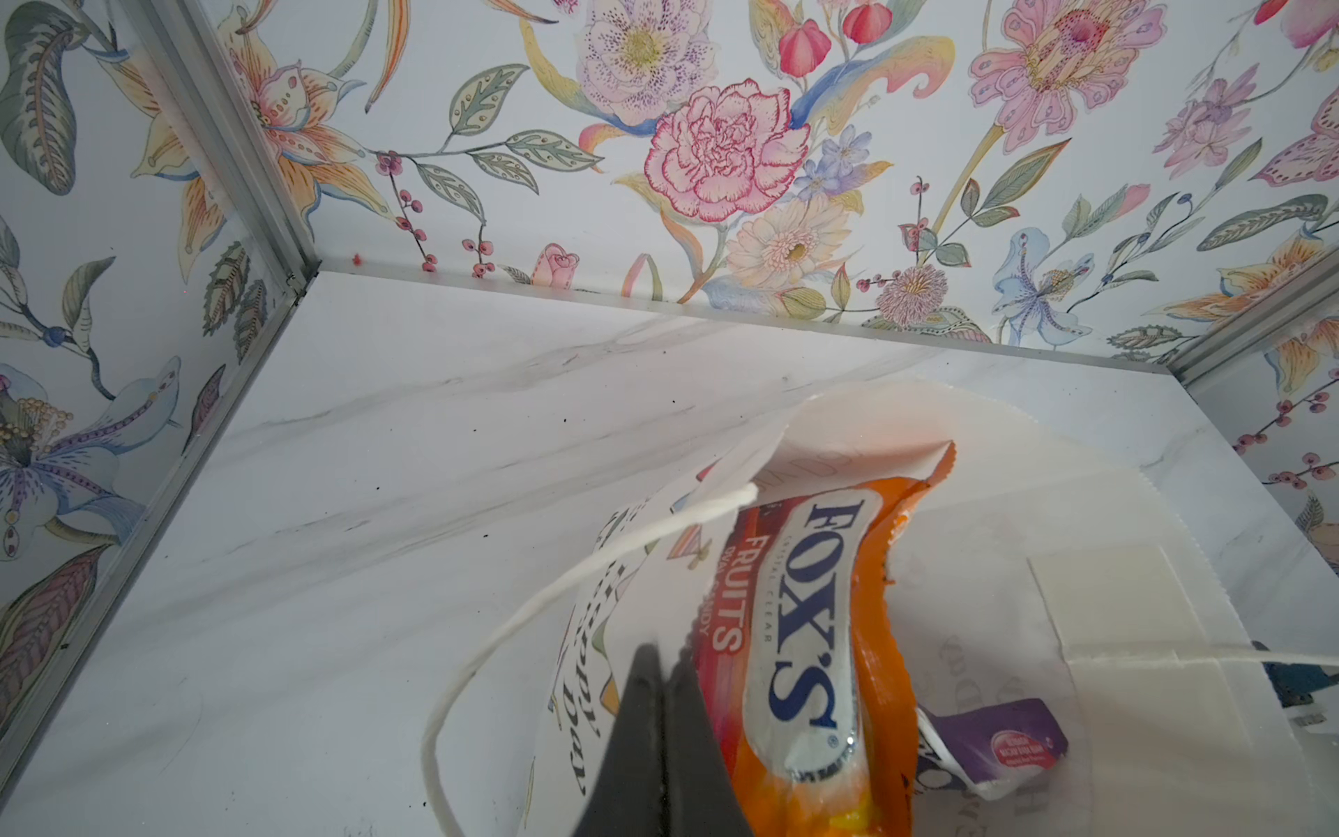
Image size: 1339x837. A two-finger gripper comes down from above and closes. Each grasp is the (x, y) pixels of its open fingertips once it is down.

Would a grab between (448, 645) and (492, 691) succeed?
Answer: Yes

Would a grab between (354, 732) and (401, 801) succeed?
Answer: No

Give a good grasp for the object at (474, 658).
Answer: [[448, 656], [485, 690]]

